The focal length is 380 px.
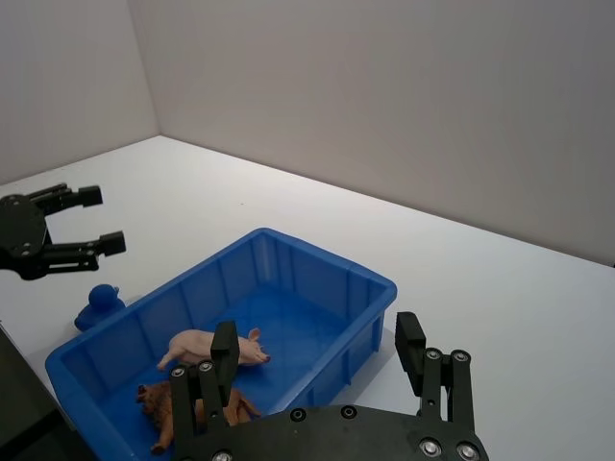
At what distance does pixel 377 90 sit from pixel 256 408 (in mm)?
446

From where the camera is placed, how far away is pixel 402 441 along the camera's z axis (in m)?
0.103

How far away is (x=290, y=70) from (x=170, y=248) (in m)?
0.346

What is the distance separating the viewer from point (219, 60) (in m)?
0.710

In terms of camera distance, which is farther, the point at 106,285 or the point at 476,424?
the point at 106,285

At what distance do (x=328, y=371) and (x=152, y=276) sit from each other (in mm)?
286

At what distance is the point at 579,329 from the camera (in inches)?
14.68

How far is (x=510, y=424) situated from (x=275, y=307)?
0.239m

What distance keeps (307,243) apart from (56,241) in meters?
0.399

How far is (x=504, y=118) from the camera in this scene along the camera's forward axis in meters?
0.460

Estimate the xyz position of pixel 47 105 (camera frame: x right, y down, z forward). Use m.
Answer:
(-0.513, -0.251, 0.745)

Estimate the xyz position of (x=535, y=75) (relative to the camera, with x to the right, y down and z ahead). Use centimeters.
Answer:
(25.7, -17.4, 42.0)

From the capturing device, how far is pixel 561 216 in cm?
46.8

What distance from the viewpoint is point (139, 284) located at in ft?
1.521

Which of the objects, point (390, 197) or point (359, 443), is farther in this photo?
point (390, 197)

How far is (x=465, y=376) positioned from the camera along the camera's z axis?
142mm

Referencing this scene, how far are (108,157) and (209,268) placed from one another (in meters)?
0.600

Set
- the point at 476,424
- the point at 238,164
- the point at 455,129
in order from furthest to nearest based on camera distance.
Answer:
the point at 238,164
the point at 455,129
the point at 476,424

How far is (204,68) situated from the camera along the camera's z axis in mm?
748

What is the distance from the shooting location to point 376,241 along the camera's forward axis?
0.520 meters

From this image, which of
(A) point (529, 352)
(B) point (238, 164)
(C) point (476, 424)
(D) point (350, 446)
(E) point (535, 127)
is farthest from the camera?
(B) point (238, 164)

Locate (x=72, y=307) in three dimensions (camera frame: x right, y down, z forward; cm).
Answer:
(-26.9, 8.9, 43.3)

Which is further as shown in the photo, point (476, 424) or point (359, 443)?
point (476, 424)
